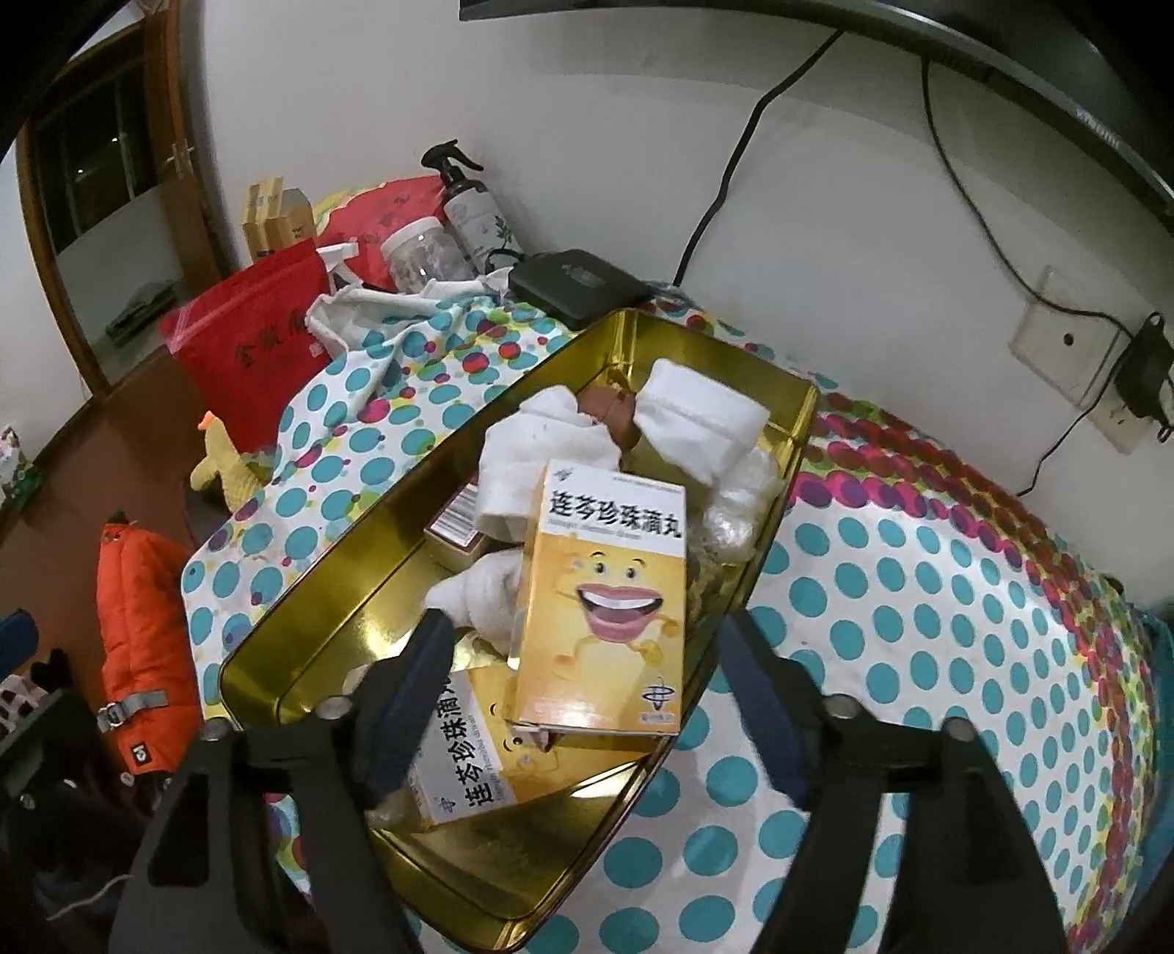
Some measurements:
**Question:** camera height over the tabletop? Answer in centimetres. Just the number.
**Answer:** 20.6

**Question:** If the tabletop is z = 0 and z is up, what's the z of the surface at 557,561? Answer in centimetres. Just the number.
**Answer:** 9.1

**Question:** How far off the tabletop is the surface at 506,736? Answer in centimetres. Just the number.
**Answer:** 5.6

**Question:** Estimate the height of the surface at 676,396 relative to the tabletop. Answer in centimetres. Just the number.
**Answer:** 7.7

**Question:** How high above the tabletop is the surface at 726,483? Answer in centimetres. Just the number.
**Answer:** 4.3

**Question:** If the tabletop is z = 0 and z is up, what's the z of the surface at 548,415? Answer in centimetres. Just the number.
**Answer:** 8.2

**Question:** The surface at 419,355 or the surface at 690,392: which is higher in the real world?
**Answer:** surface at 690,392

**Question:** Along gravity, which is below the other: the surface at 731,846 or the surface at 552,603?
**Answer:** surface at 731,846

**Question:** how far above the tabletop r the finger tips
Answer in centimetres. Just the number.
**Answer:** 8.3

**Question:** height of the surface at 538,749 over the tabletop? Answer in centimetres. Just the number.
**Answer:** 5.2

